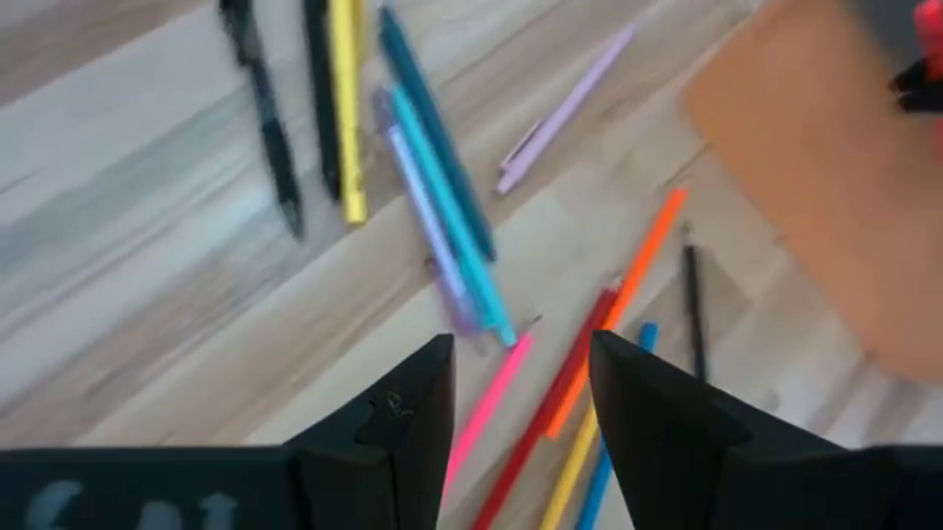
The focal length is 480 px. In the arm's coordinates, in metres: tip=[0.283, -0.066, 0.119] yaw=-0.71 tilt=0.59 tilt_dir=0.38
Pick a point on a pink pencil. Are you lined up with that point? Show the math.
Pink pencil: at (486, 407)
Going straight down, the gripper lands at: (420, 350)
Gap right in the image ≈ 0.033 m
Gap up in the image ≈ -0.027 m
Image right, in the arm's axes = (cos(yaw), sin(yaw)) = (cos(-0.71), sin(-0.71)) = (0.758, -0.652)
Image up, in the arm's axes = (-sin(yaw), cos(yaw)) = (0.652, 0.758)
Move = gap right × image right + gap up × image up = 0.033 × (0.758, -0.652) + (-0.027) × (0.652, 0.758) = (0.007, -0.042) m
Target = tip + move = (0.283, -0.066) + (0.007, -0.042) = (0.290, -0.108) m
Length of the move = √(0.007² + (-0.042)²) = 0.043 m
Lined up (within 0.02 m)? 0.043 ≥ 0.02, so no
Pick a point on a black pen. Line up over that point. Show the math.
Black pen: at (286, 184)
Going straight down, the gripper lands at: (420, 350)
Gap right in the image ≈ -0.065 m
Gap up in the image ≈ 0.077 m
Image right, in the arm's axes = (cos(yaw), sin(yaw)) = (cos(-0.71), sin(-0.71)) = (0.758, -0.652)
Image up, in the arm's axes = (-sin(yaw), cos(yaw)) = (0.652, 0.758)
Move = gap right × image right + gap up × image up = -0.065 × (0.758, -0.652) + 0.077 × (0.652, 0.758) = (0.001, 0.101) m
Target = tip + move = (0.283, -0.066) + (0.001, 0.101) = (0.284, 0.035) m
Length of the move = √(0.001² + 0.101²) = 0.101 m
Lined up already (within 0.02 m)? 0.101 ≥ 0.02, so no
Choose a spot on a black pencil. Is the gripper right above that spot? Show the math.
Black pencil: at (688, 262)
Going straight down, the gripper lands at: (420, 350)
Gap right in the image ≈ 0.154 m
Gap up in the image ≈ 0.049 m
Image right, in the arm's axes = (cos(yaw), sin(yaw)) = (cos(-0.71), sin(-0.71)) = (0.758, -0.652)
Image up, in the arm's axes = (-sin(yaw), cos(yaw)) = (0.652, 0.758)
Move = gap right × image right + gap up × image up = 0.154 × (0.758, -0.652) + 0.049 × (0.652, 0.758) = (0.149, -0.063) m
Target = tip + move = (0.283, -0.066) + (0.149, -0.063) = (0.432, -0.129) m
Length of the move = √(0.149² + (-0.063)²) = 0.162 m
Lined up (within 0.02 m)? 0.162 ≥ 0.02, so no
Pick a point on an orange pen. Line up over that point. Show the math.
Orange pen: at (656, 236)
Going straight down, the gripper lands at: (420, 350)
Gap right in the image ≈ 0.132 m
Gap up in the image ≈ 0.063 m
Image right, in the arm's axes = (cos(yaw), sin(yaw)) = (cos(-0.71), sin(-0.71)) = (0.758, -0.652)
Image up, in the arm's axes = (-sin(yaw), cos(yaw)) = (0.652, 0.758)
Move = gap right × image right + gap up × image up = 0.132 × (0.758, -0.652) + 0.063 × (0.652, 0.758) = (0.141, -0.038) m
Target = tip + move = (0.283, -0.066) + (0.141, -0.038) = (0.424, -0.104) m
Length of the move = √(0.141² + (-0.038)²) = 0.146 m
Lined up already (within 0.02 m)? 0.146 ≥ 0.02, so no
